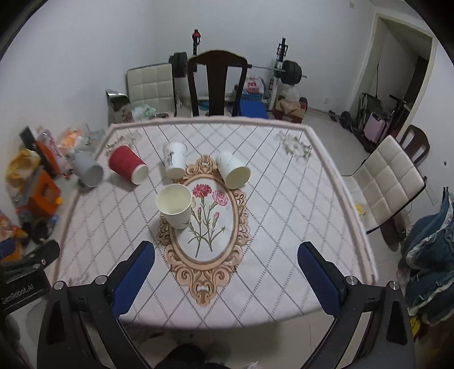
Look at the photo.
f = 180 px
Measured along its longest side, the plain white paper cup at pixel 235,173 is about 4.0 in.
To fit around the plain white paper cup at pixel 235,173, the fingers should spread 2.5 in.
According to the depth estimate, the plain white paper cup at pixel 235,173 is 16.8 in from the camera.
